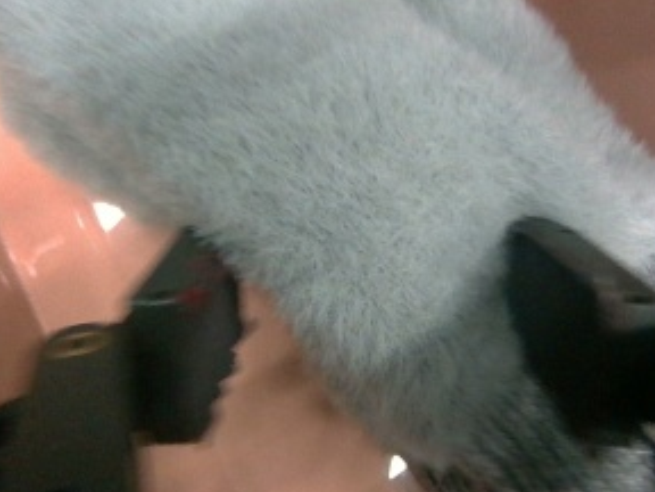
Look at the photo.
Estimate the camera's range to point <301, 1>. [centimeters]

~9.8 cm

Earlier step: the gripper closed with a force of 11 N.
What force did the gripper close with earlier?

11 N

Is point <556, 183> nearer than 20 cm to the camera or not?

yes

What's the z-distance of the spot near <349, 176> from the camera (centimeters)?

~8.9 cm

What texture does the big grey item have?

It has a soft, furry texture with short fibres.

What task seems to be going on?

Gripping a fluffy grey item

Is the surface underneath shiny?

Yes, it reflects light.

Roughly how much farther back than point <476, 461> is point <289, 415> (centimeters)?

~5.6 cm

